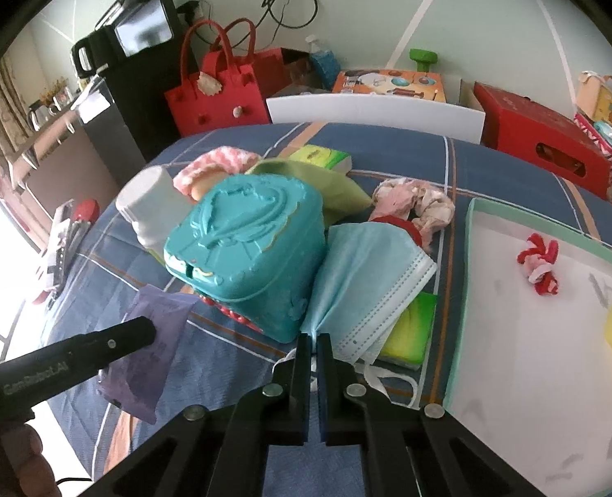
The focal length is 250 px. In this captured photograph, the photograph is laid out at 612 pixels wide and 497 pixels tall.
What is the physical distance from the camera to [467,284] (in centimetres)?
13.2

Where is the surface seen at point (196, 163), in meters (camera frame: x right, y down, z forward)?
(-0.140, -0.112, 0.291)

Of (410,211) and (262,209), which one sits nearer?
(262,209)

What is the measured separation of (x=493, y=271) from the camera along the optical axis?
0.532 ft

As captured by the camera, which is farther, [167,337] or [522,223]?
[522,223]

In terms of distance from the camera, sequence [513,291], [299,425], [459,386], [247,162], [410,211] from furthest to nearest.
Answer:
[247,162]
[410,211]
[513,291]
[459,386]
[299,425]

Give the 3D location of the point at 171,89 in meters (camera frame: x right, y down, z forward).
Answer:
(-0.334, -0.410, 0.478)

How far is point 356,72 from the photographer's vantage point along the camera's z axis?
0.475 m

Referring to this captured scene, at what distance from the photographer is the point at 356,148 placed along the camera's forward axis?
31.2cm

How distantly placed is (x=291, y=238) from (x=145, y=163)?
66.8 centimetres

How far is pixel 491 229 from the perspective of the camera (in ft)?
0.606

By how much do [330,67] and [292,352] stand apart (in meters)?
0.685

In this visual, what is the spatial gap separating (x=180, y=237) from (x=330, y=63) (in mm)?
654

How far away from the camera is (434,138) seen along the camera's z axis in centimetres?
31.3

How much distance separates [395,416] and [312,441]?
0.298ft

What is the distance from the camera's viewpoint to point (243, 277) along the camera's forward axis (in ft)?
0.343

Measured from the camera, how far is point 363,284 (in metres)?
0.132

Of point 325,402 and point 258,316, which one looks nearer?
point 325,402

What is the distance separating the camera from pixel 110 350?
9.7 centimetres

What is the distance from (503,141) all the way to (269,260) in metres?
0.488

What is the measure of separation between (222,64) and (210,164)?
0.369 m

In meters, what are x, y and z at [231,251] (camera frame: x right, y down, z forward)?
(-0.034, 0.001, 0.114)

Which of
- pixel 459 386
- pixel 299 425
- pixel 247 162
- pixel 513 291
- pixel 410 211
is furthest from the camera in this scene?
pixel 247 162
